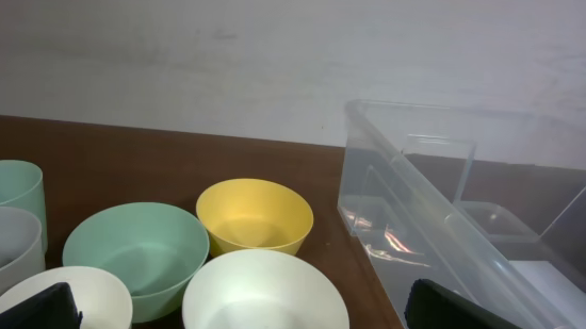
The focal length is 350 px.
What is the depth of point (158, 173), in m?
0.49
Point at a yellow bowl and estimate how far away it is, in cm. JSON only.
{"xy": [256, 215], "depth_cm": 40.9}
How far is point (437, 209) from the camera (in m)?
0.23
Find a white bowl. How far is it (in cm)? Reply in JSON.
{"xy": [267, 316], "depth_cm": 28.8}
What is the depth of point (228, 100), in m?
0.59
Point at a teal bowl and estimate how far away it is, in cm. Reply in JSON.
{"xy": [142, 241], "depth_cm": 34.8}
